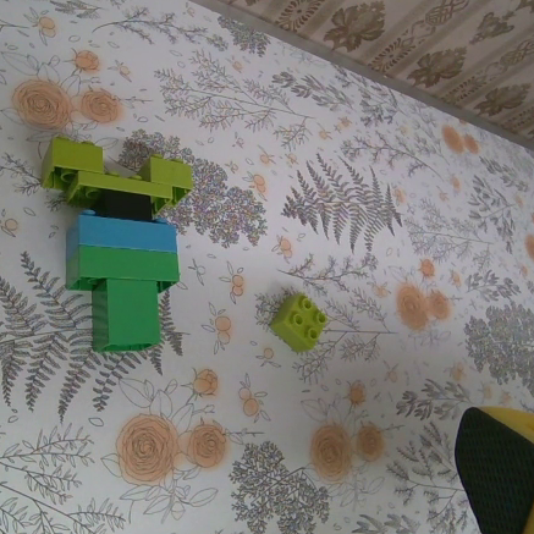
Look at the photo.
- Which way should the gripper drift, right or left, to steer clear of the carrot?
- Right.
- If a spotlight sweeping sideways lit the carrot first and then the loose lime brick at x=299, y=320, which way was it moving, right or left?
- Right.
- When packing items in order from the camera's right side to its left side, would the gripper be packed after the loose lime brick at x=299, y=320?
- Yes.
